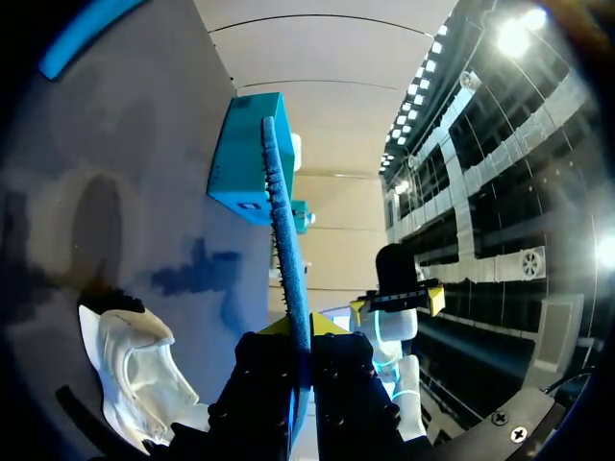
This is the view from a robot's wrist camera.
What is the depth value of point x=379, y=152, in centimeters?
251.5 cm.
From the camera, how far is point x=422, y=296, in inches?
10.4 in.
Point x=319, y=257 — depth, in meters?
2.398 m.
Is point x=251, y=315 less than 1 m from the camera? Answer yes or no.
Yes.
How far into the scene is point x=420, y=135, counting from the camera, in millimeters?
5117 mm.
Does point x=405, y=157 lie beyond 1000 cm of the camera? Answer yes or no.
No.
